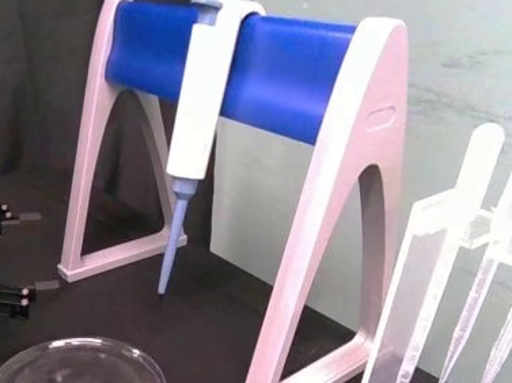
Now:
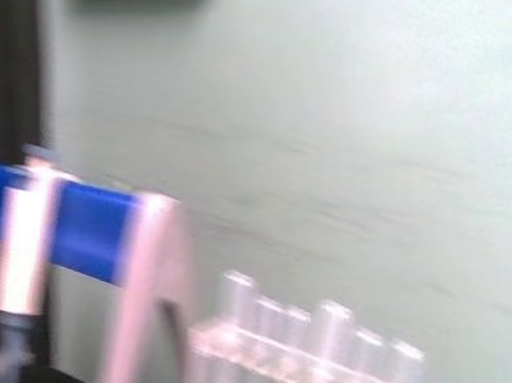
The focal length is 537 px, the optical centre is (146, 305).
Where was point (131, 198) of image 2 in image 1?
[336, 28]
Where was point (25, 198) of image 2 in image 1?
[207, 35]
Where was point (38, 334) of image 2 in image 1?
[194, 221]
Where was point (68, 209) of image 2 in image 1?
[253, 50]
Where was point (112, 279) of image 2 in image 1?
[301, 134]
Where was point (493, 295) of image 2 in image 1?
out of view
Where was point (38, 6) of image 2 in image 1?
out of view
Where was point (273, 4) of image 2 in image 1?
out of view
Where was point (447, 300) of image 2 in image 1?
out of view
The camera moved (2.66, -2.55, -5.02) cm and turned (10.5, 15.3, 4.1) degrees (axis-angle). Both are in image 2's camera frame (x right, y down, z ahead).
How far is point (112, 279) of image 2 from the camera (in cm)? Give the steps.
Same point in image 1: (301, 134)
Lens distortion: small
Without the rotation = (301, 134) rotated by (-10.5, -15.3, -4.1) degrees = (142, 237)
Disparity in y = 237 − 279 = -42 px
Pixels from centre = 237 − 305 = -68 px
Depth = (focal length × move down − pixels from centre × move ahead) / disparity = (537 × (-2.55) − (-68) × (-5.02)) / (-42) = (-1369.35 − 341.36) / (-42) = -1710.71 / (-42) = 40.7 cm
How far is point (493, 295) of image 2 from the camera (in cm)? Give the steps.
Same point in image 1: out of view, so can't triangulate
Depth ≈ 62.3 cm
